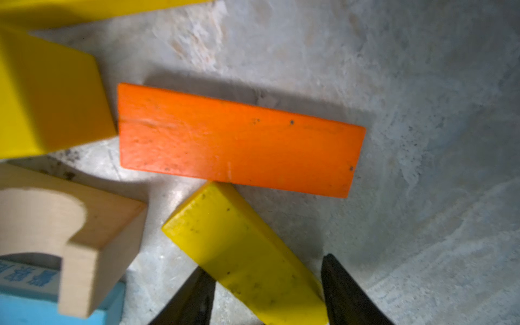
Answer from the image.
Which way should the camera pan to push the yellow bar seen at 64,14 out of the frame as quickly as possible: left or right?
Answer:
Right
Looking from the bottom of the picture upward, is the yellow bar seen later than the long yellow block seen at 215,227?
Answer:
Yes
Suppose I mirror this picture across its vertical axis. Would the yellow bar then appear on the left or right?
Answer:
Right
